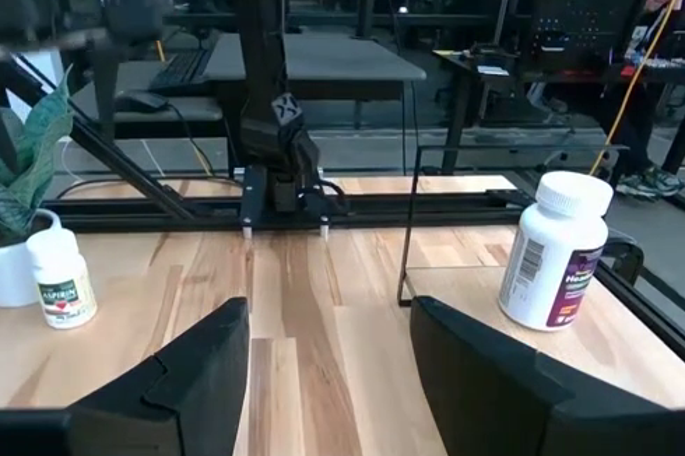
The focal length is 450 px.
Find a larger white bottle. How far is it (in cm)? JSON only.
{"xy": [562, 230], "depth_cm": 35.0}
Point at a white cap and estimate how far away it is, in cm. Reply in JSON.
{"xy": [572, 193], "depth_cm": 35.0}
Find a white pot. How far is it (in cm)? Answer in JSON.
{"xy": [0, 266], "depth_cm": 45.7}
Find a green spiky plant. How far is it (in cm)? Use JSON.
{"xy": [0, 192], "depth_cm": 43.2}
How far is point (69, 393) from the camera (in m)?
0.389
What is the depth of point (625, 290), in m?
0.485
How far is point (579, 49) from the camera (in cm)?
202.4
